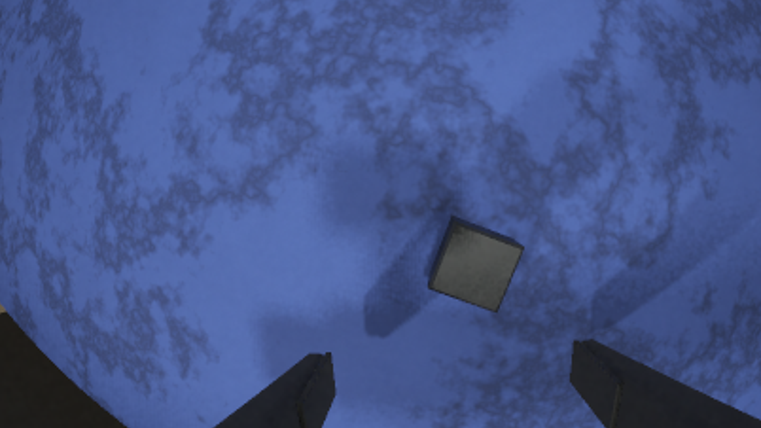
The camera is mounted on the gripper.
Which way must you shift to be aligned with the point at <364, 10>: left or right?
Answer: left
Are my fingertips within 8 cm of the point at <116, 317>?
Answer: No.
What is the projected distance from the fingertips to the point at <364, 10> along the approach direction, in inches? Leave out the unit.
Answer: 0.8
